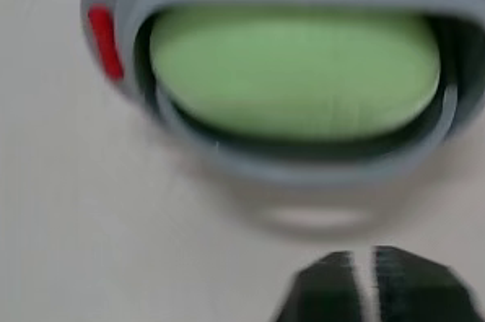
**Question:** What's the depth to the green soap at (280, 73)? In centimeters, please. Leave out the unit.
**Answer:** 10.2

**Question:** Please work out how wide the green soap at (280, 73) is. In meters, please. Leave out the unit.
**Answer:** 0.022

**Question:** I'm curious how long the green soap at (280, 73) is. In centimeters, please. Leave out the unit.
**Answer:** 4.8

